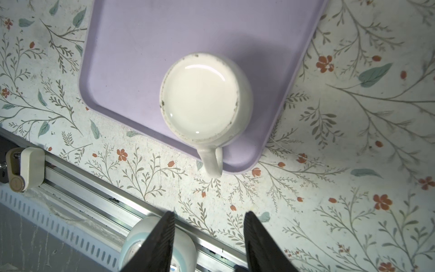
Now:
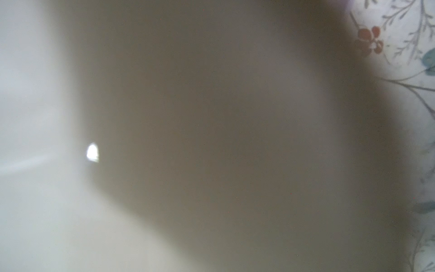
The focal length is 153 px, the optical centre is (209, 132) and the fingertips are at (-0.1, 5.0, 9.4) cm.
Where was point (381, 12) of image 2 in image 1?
[333, 47]
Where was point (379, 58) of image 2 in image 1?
[331, 74]
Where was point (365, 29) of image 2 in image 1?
[323, 57]
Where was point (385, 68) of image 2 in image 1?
[334, 80]
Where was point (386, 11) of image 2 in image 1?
[336, 47]
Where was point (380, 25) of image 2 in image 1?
[332, 55]
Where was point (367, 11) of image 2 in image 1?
[324, 46]
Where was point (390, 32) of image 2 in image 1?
[338, 59]
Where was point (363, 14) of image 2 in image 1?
[322, 48]
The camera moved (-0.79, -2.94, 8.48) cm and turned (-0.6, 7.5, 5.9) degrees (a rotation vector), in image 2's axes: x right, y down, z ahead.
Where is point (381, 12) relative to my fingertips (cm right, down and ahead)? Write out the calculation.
In image 1: (333, 47)
Lens distortion: small
Corrected for the turn = (333, 47) rotated by (0.6, -7.5, -5.9) degrees = (295, 42)
Shift in x = 295 - 381 = -86 px
Pixels from centre = 295 - 209 = 86 px
Depth = (focal length * move right - pixels from centre * move ahead) / shift = (153 * (-0.79) - 86 * 8.48) / (-86) = (-120.87 - 729.28) / (-86) = -850.15 / (-86) = 9.9 cm
Right of the camera ≈ 11.2 cm
Down from the camera ≈ -7.3 cm
From the fingertips = (right, down, depth) - fingertips = (11.2, -7.3, 9.9) - (-0.1, 5.0, 9.4) = (11.3, -12.3, 0.5) cm
Is that point where the fingertips would close? no
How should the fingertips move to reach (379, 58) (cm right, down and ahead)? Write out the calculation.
In image 1: (331, 74)
Lens distortion: small
Corrected for the turn = (331, 74) rotated by (0.6, -7.5, -5.9) degrees = (296, 67)
Shift in x = 296 - 379 = -83 px
Pixels from centre = 296 - 209 = 87 px
Depth = (focal length * move right - pixels from centre * move ahead) / shift = (153 * (-0.79) - 87 * 8.48) / (-83) = (-120.87 - 737.76) / (-83) = -858.63 / (-83) = 10.3 cm
Right of the camera ≈ 11.5 cm
Down from the camera ≈ -4.7 cm
From the fingertips = (right, down, depth) - fingertips = (11.5, -4.7, 10.3) - (-0.1, 5.0, 9.4) = (11.6, -9.7, 0.9) cm
Is that point where the fingertips would close? no
